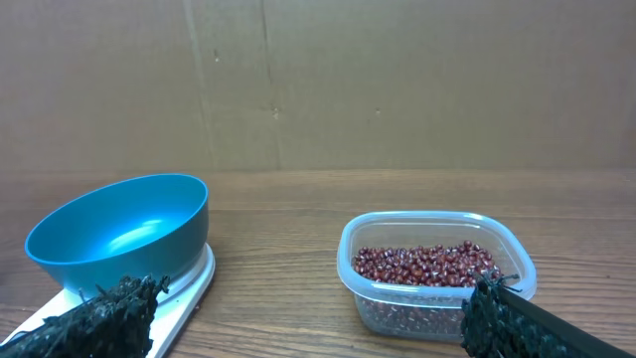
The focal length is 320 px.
Input: Does the white scale seen at 177,301 have to be shifted right or left in the frame to come in line with the gripper?
Output: Right.
Input: In camera-relative terms, what left/right, up/down and forward/back movement carries the blue bowl seen at 129,230 to the position of the white scale seen at 177,301? Report lengths in inches.
Output: 3.6 inches right, 2.3 inches down, 3.0 inches back.
